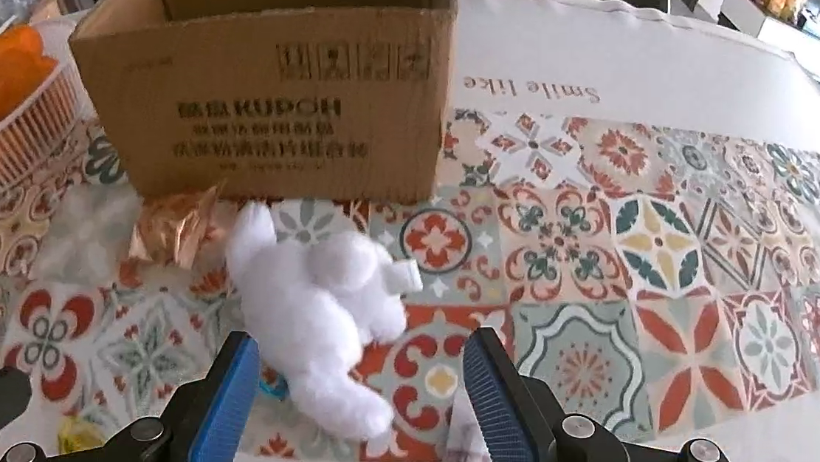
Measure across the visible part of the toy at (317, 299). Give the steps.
Real size: about 9.2 cm
Opposite edges: (294, 405), (332, 233)
Size in the image = sqrt((332 - 294)^2 + (405 - 233)^2) = 176 px
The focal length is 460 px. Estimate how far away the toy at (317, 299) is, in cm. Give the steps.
Distance from the camera = focal length * real size / size in the image = 460 * 9.2 / 176 = 24.0 cm
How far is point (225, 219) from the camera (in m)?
0.327
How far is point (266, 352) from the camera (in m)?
0.228
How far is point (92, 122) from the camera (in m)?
0.410
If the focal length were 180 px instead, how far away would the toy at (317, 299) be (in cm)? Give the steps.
Distance from the camera = focal length * real size / size in the image = 180 * 9.2 / 176 = 9.4 cm
